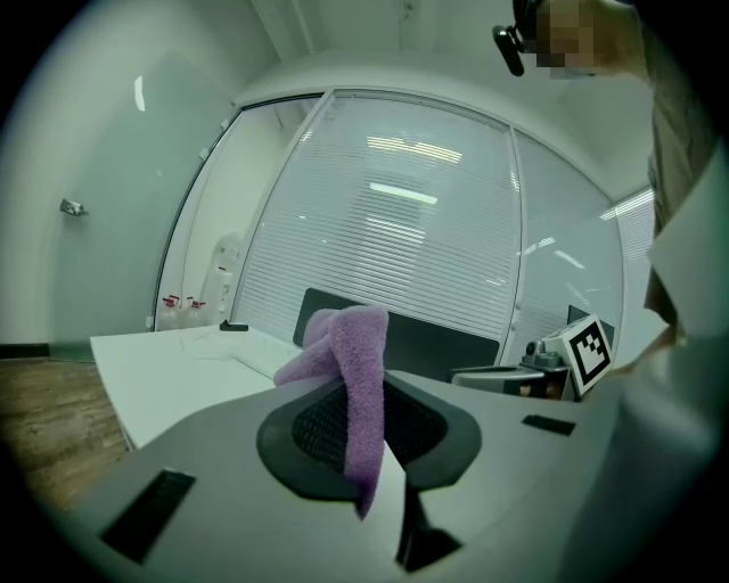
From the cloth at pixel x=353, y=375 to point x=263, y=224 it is 90.0 cm.
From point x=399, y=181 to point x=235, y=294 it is 94.6 cm.
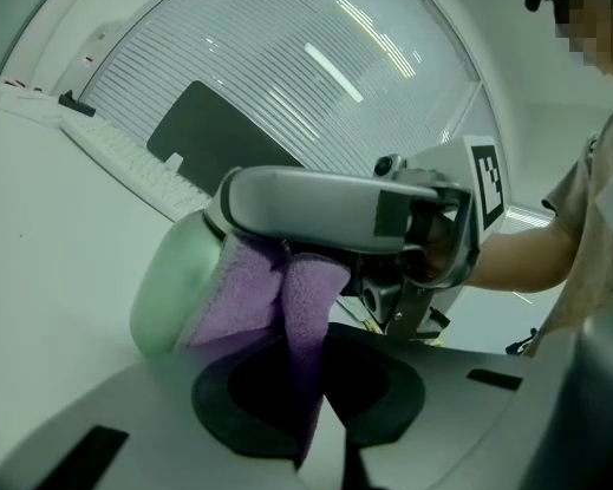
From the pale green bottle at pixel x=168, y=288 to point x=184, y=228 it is 3.1 cm.
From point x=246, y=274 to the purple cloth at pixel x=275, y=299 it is 2.1 cm.
